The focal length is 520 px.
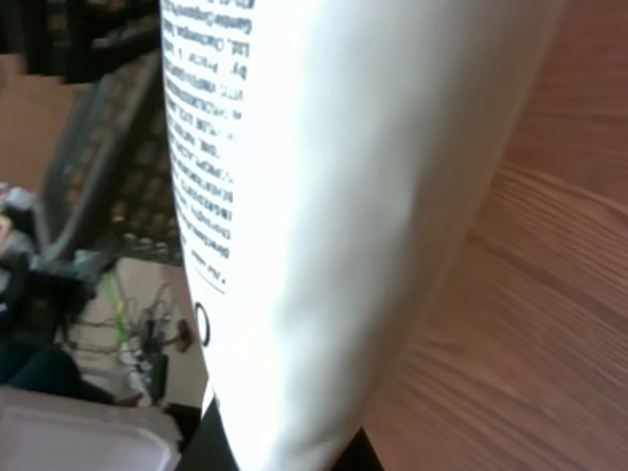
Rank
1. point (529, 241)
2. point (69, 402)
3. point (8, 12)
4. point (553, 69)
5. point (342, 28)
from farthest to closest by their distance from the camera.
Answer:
1. point (553, 69)
2. point (529, 241)
3. point (69, 402)
4. point (8, 12)
5. point (342, 28)

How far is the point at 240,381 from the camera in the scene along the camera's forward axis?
0.069 m

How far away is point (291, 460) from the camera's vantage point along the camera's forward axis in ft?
0.208

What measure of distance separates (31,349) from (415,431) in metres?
2.170

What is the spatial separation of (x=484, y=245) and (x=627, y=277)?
12.2 centimetres

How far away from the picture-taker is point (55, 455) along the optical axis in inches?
15.43

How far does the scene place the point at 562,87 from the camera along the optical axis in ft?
1.565

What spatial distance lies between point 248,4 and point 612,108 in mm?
458

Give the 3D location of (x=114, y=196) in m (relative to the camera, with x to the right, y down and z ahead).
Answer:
(-0.223, -0.043, 0.568)

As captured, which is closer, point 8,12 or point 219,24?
point 219,24

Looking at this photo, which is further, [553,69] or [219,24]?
[553,69]

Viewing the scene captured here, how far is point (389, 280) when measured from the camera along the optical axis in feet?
0.208

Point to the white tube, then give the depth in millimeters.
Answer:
(331, 169), 60 millimeters

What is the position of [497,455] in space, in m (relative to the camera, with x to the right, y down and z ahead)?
(0.141, 0.170, 0.420)

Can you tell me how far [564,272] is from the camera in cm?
42.5

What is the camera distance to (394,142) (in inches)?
2.29

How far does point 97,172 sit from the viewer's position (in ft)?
1.810

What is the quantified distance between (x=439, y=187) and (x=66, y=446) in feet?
1.408
